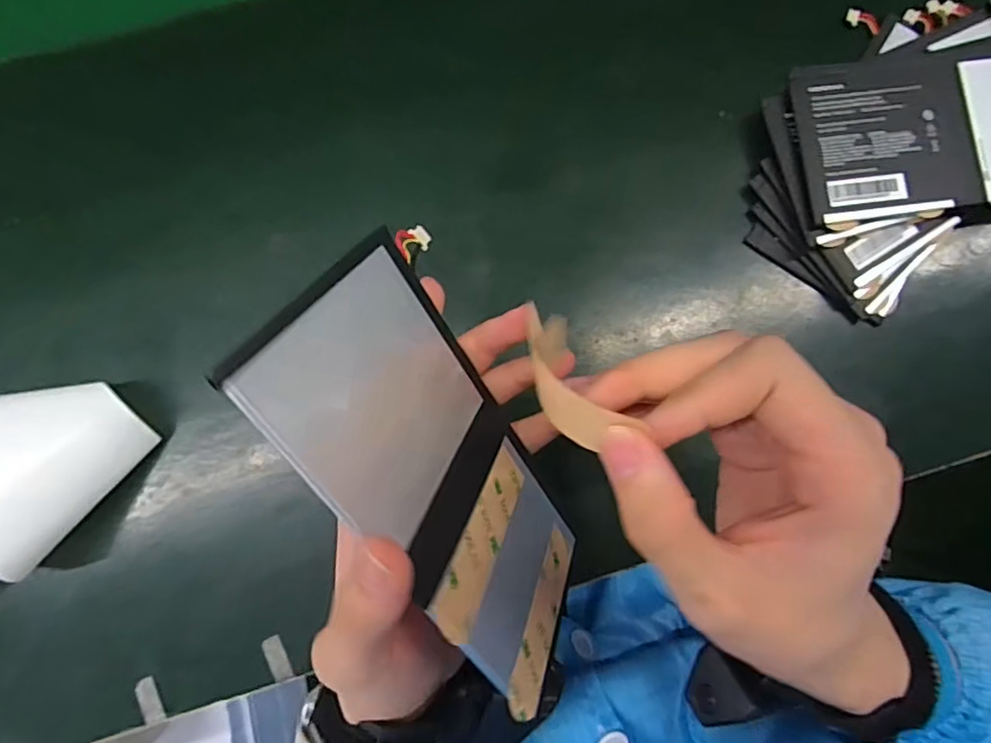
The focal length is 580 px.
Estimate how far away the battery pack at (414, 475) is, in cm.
21.3
